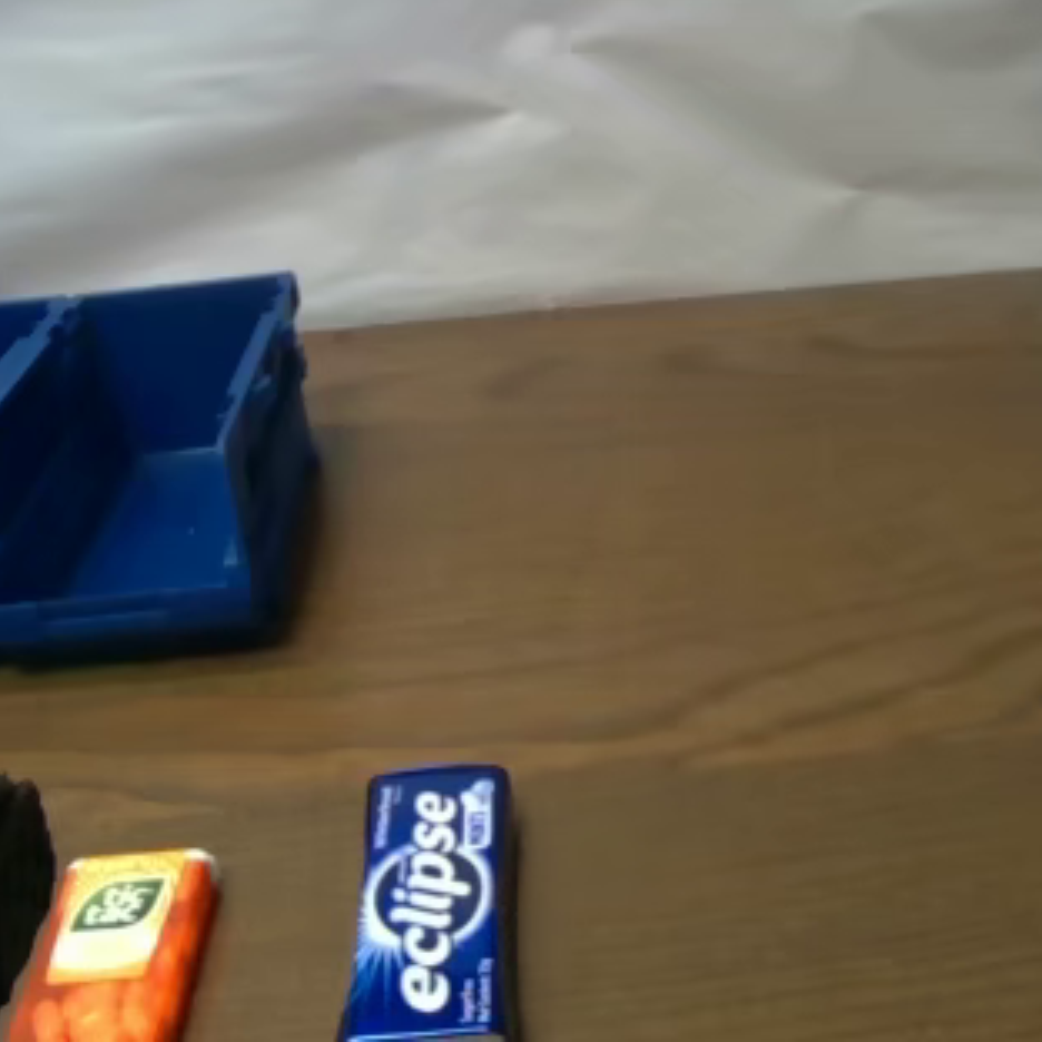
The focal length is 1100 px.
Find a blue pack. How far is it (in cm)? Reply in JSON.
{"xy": [432, 986], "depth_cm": 24.1}
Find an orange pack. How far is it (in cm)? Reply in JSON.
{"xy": [115, 960], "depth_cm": 26.0}
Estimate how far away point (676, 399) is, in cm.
51.6
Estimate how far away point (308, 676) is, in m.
0.368
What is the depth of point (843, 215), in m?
0.583
